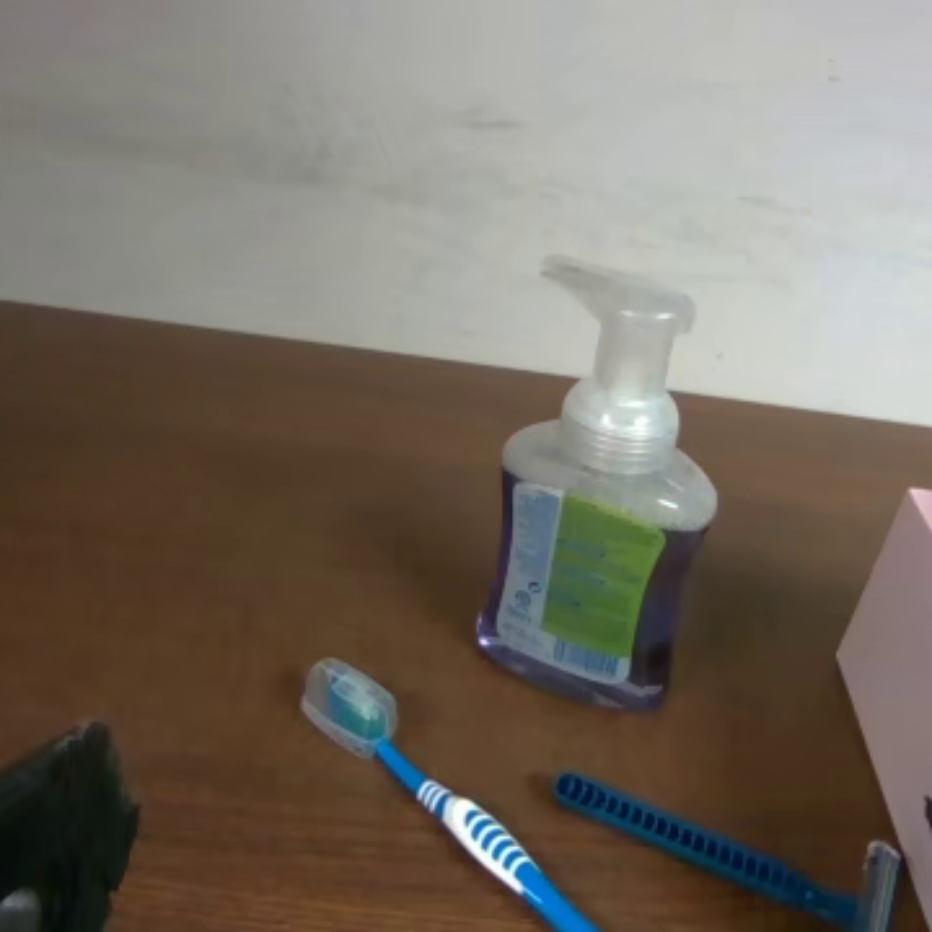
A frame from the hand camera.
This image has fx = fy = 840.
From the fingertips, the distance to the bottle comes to 0.20 meters.
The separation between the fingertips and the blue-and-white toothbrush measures 0.22 meters.
